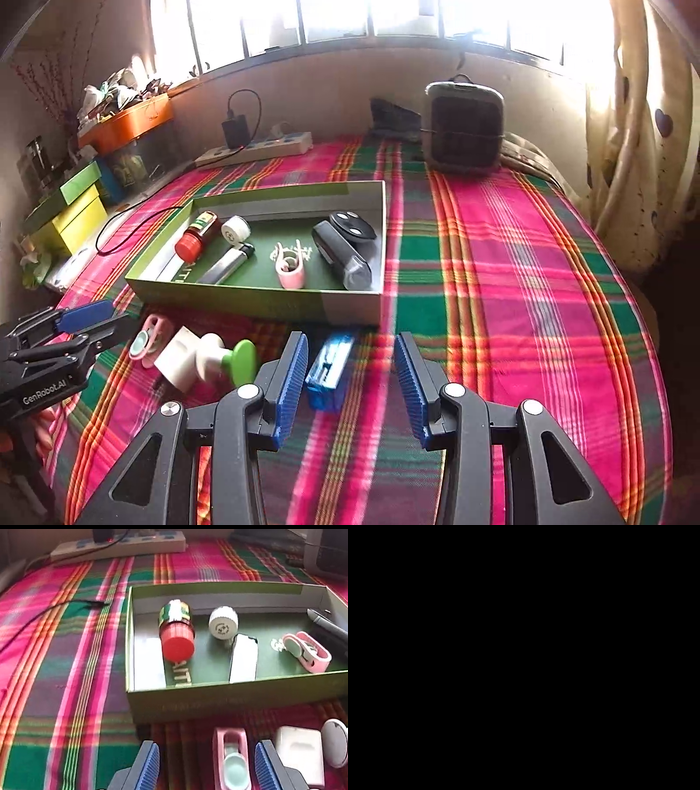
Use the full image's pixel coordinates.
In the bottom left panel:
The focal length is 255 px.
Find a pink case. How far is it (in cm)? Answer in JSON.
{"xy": [306, 652], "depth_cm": 21.9}
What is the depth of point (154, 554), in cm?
41.1
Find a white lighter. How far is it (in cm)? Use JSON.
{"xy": [243, 663], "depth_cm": 20.7}
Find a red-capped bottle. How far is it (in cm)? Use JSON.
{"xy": [177, 634], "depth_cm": 19.8}
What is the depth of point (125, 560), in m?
0.387
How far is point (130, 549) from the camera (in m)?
0.398
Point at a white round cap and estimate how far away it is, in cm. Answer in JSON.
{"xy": [223, 623], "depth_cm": 23.0}
